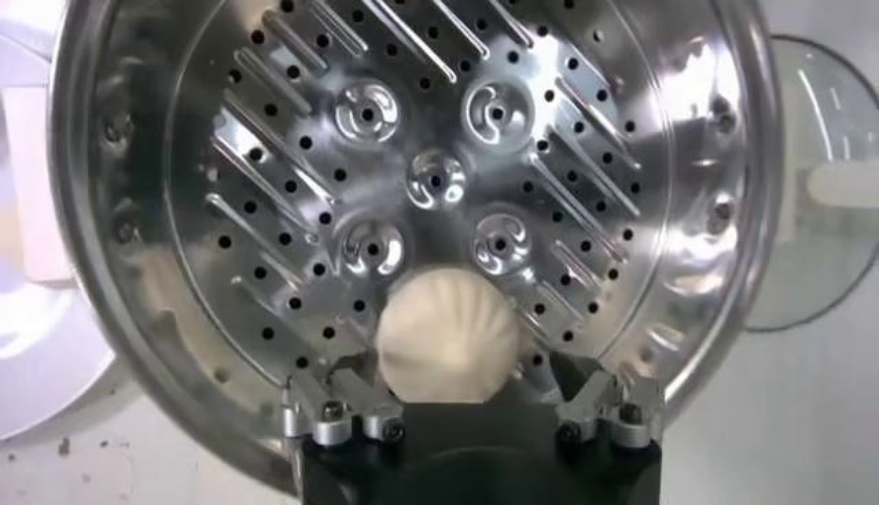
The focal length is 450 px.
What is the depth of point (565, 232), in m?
0.266
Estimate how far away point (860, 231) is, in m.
0.475
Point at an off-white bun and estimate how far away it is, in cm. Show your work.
Location: (447, 339)
Opposite edges: (378, 333), (518, 336)
Span in pixels = sqrt((518 - 378)**2 + (336 - 333)**2) = 140 px
Physical span ~ 7.1 cm
Distance from the camera = focal length * physical span / span in pixels = 450 * 7.1 / 140 = 22.8 cm
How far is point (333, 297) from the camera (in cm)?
25.1
